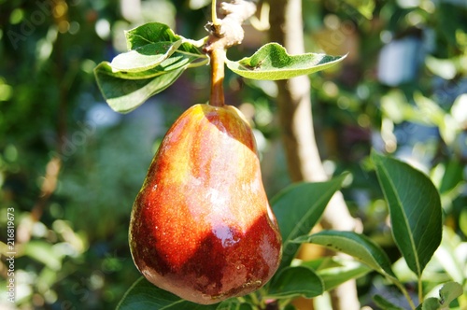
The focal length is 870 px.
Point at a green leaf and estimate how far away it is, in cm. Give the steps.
Position in the image: (411, 210)
Opposite edges: (393, 159), (420, 275)
Size in the image = √((420 − 393)² + (275 − 159)²) = 119 px
True size ≈ 6.6 cm
Depth = focal length × true size / size in the image = 870 × 6.6 / 119 = 48.3 cm
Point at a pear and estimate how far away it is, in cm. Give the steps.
Position in the image: (205, 211)
Opposite edges: (205, 105), (205, 302)
Size in the image = 302 − 105 = 197 px
True size ≈ 8.5 cm
Depth = focal length × true size / size in the image = 870 × 8.5 / 197 = 37.5 cm
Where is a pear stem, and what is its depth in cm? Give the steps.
Position in the image: (217, 77)
Opposite edges: (217, 105), (218, 48)
Size in the image = √((218 − 217)² + (105 − 48)²) = 57 px
True size ≈ 2.6 cm
Depth = focal length × true size / size in the image = 870 × 2.6 / 57 = 39.7 cm
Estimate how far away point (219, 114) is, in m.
0.388
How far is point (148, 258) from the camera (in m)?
0.372
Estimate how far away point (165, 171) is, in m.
0.378
